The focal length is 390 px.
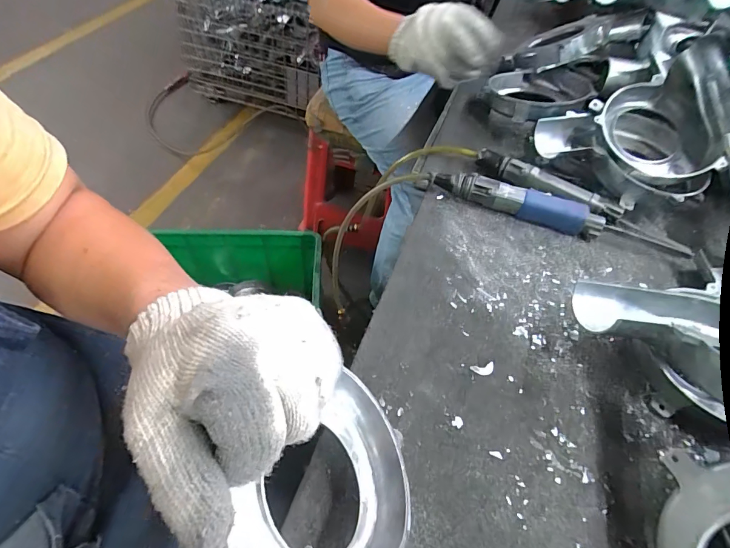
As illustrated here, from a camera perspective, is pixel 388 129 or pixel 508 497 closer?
pixel 508 497

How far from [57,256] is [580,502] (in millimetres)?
439

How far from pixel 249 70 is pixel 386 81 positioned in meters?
1.070

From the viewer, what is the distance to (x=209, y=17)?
1.580 meters

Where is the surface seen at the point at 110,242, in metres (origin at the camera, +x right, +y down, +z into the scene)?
(-0.193, -0.024, 0.298)

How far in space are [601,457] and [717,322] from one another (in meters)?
0.169

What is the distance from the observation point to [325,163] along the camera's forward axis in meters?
1.237

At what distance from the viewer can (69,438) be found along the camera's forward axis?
0.977 ft

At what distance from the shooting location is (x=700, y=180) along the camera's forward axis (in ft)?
1.525

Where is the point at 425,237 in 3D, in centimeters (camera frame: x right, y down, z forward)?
(6.9, -4.2, 44.7)

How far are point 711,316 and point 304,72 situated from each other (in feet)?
5.107

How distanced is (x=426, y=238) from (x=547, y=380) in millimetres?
189

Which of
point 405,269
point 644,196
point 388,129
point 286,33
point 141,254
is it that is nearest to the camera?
point 141,254

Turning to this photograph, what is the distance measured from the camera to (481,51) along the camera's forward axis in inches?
20.25

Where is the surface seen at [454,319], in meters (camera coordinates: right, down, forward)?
(0.088, 0.045, 0.386)

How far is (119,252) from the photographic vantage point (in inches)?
11.49

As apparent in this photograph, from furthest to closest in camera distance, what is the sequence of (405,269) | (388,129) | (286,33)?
(286,33)
(388,129)
(405,269)

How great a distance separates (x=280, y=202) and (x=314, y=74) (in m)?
0.516

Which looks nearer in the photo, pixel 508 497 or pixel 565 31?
pixel 508 497

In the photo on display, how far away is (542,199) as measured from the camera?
0.451 meters

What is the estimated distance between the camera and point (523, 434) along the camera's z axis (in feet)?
1.062

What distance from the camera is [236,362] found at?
0.175m

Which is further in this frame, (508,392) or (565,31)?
(565,31)
